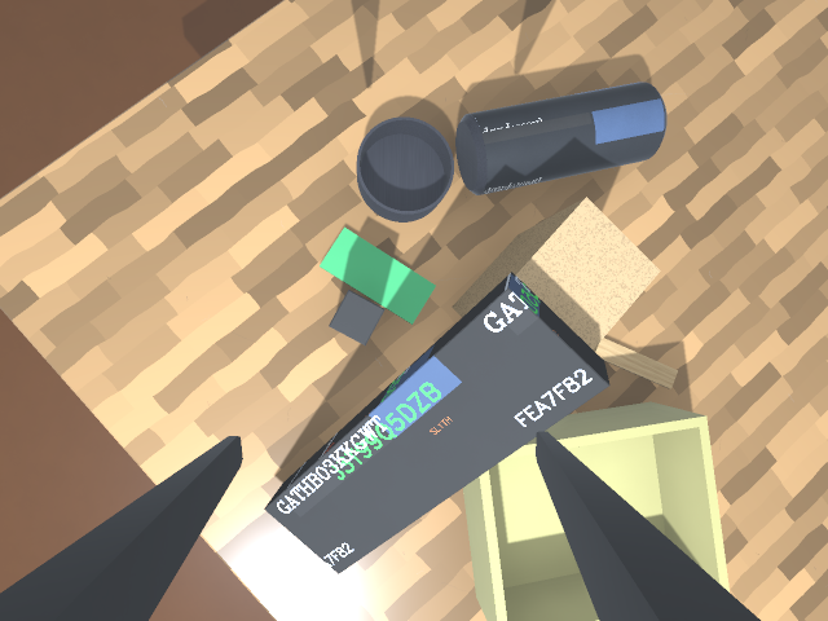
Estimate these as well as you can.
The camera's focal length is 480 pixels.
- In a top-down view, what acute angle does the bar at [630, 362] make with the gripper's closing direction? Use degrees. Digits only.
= 24
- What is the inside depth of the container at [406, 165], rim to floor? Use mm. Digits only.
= 23
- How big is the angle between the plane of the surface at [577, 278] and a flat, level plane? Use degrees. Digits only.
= 0
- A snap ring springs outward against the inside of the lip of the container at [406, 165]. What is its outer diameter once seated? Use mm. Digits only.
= 61
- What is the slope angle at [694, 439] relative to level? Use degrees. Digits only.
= 89
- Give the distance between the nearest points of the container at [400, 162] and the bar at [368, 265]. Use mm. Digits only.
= 21
